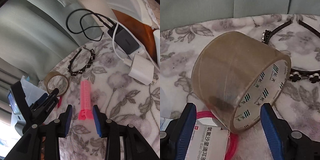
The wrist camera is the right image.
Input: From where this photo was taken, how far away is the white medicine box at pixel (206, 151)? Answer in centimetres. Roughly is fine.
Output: 11 centimetres
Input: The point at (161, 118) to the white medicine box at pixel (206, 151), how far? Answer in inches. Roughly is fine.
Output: 3 inches
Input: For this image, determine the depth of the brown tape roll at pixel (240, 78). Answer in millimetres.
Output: 97 millimetres
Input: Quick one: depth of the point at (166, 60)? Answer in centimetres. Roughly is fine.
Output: 23 centimetres
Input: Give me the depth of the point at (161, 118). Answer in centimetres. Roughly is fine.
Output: 15 centimetres
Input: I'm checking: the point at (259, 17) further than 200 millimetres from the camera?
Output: Yes
